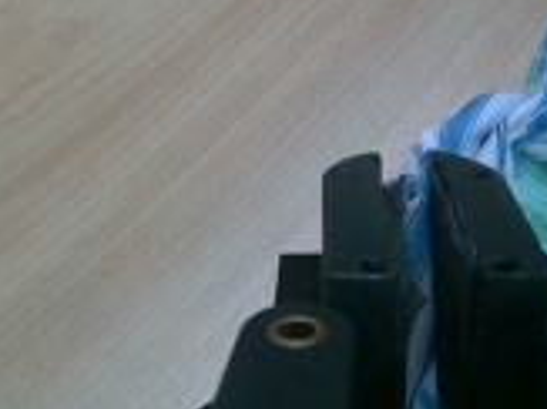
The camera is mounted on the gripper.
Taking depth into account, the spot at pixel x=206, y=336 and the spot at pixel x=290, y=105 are 63 millimetres apart.
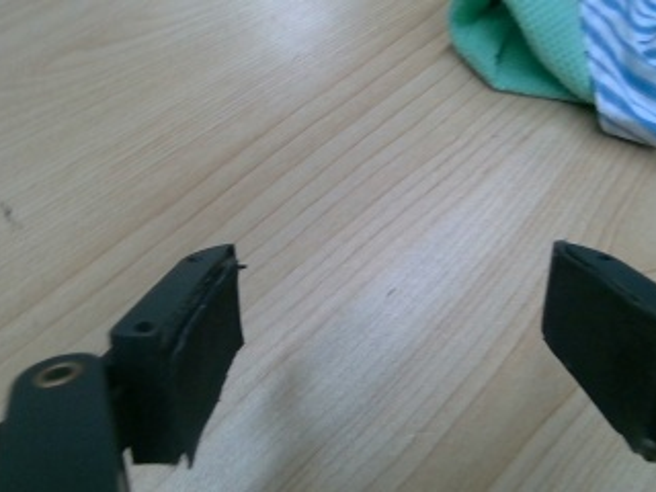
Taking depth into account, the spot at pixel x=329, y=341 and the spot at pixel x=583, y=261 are 81 millimetres apart.
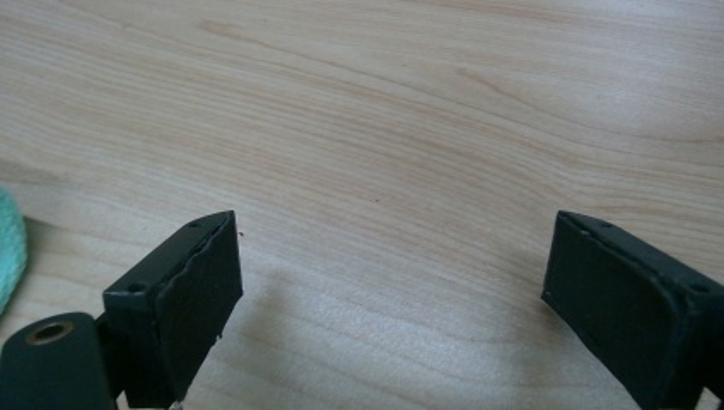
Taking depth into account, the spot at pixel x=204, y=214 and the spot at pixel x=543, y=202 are 109 millimetres apart.
